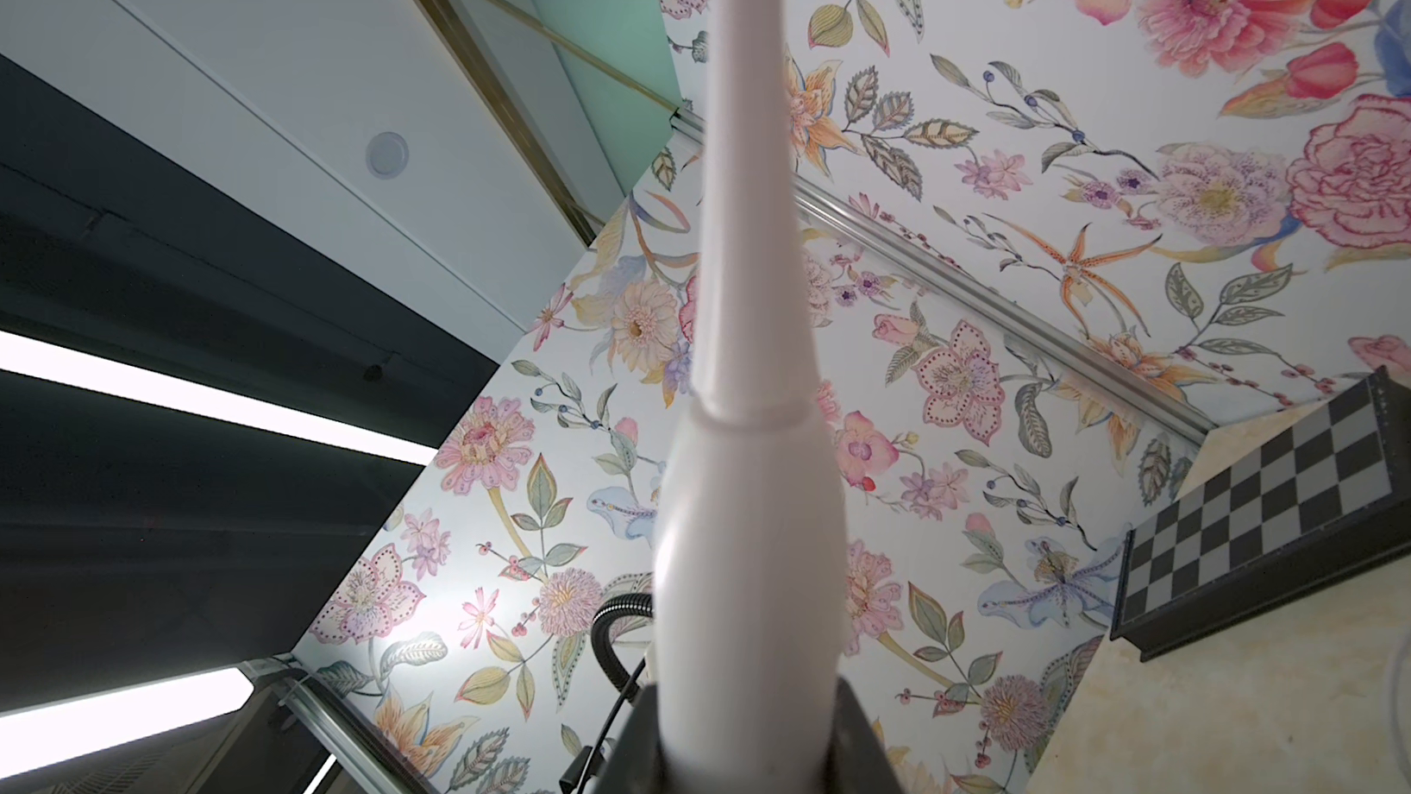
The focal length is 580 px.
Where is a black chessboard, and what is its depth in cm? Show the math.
Position in the image: (1258, 538)
Edge pixels: (1246, 455), (1302, 593)
Apparent span = √((1302 - 1246)² + (593 - 455)²) = 149 px
Physical span ≈ 14.2 cm
Depth = focal length × physical span / apparent span = 580 × 14.2 / 149 = 55.3 cm
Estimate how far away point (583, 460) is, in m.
0.913
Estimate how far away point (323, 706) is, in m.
0.836
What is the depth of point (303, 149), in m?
1.575
